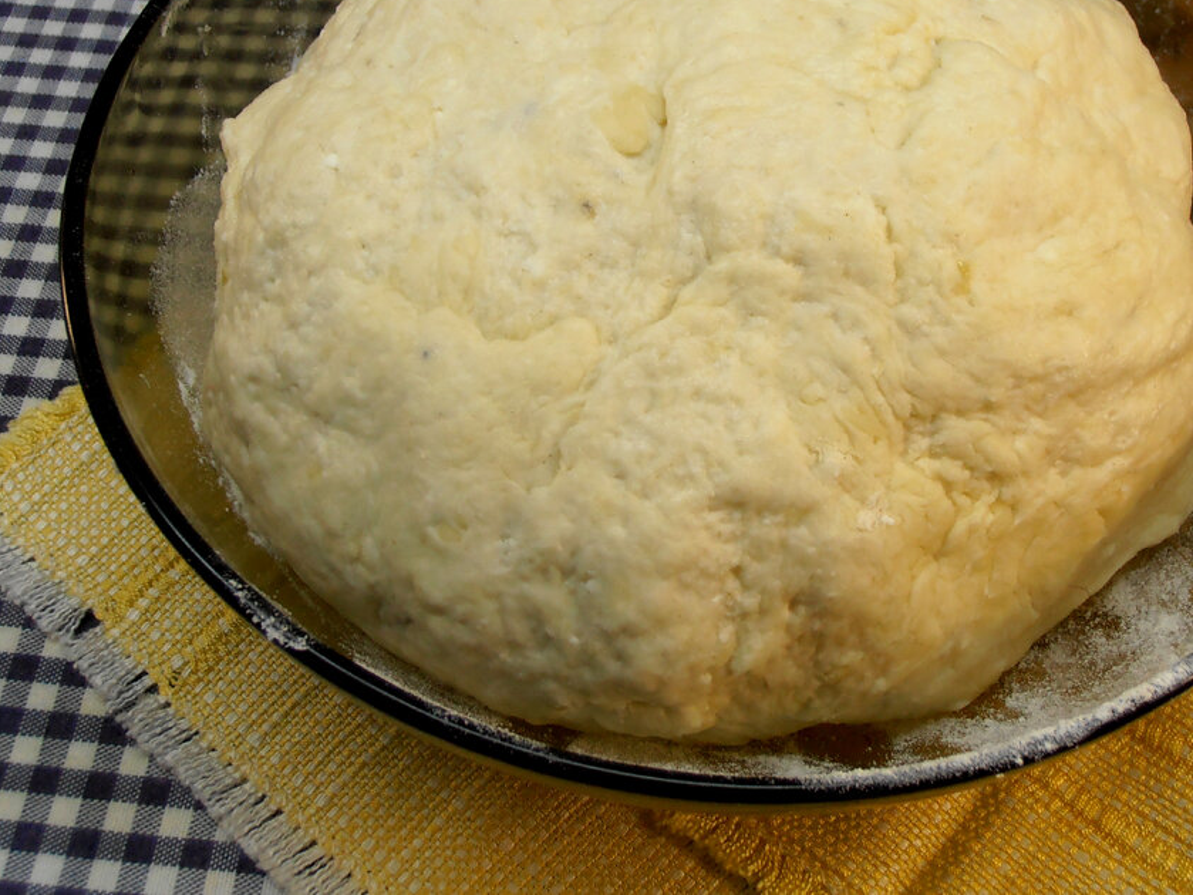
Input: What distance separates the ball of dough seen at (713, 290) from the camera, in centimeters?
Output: about 34.5 cm
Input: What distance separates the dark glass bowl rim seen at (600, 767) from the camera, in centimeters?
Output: about 31.7 cm
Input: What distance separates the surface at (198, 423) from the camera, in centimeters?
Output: about 38.8 cm
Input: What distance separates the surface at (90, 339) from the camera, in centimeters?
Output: about 35.9 cm
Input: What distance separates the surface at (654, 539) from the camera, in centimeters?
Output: about 33.2 cm
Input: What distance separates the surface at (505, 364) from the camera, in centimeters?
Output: about 34.4 cm
